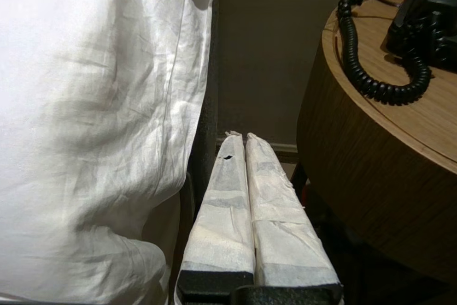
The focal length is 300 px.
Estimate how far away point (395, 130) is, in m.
0.263
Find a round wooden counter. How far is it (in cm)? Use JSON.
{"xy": [381, 182], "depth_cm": 29.2}
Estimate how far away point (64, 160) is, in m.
0.191
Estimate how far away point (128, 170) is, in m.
0.234
